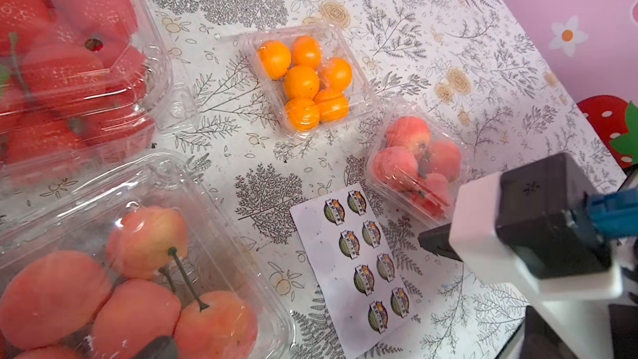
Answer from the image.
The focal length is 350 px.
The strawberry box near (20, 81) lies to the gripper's left.
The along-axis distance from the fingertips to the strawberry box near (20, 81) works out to 12cm.
